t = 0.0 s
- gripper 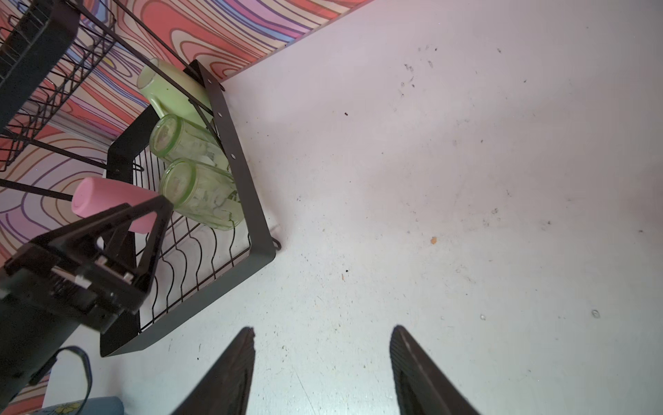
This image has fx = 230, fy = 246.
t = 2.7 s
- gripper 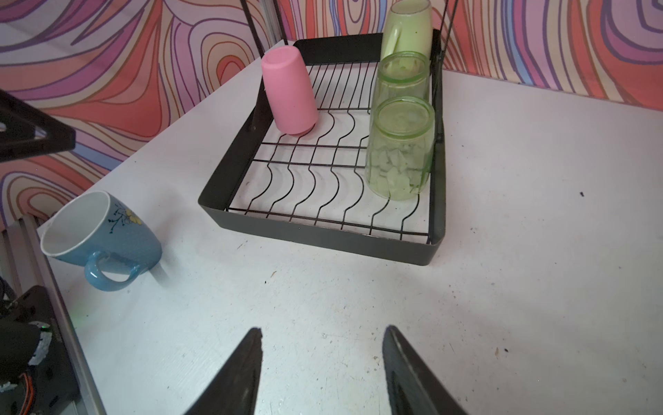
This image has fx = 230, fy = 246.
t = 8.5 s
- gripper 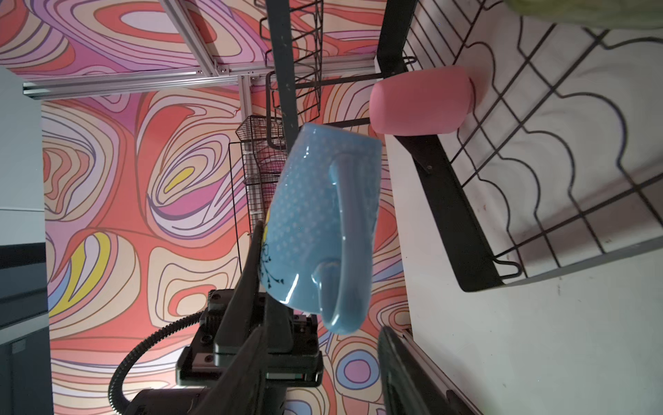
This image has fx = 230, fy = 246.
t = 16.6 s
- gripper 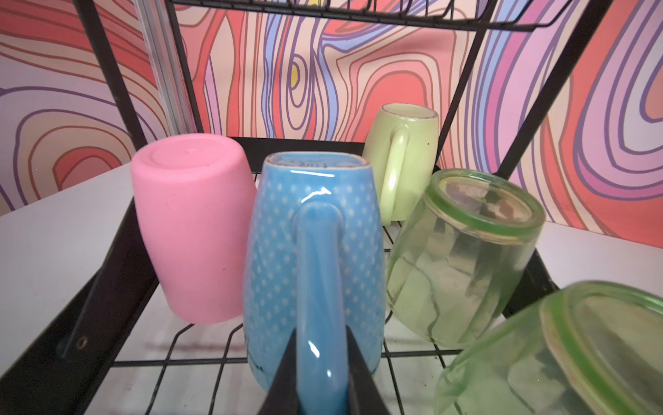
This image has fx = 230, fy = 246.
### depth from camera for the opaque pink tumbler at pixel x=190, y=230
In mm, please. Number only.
123

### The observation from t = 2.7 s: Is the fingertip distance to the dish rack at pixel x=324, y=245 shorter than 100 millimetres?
No.

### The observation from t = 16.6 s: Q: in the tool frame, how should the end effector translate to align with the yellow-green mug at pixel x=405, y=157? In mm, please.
87 to the right, then 27 up

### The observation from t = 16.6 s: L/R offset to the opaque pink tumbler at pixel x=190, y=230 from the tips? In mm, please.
66 to the left

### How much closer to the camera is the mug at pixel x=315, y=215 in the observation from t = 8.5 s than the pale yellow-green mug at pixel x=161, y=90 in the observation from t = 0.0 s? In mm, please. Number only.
245

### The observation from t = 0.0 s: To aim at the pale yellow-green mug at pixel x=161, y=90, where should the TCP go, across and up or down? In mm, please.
248 to the left, then 77 up

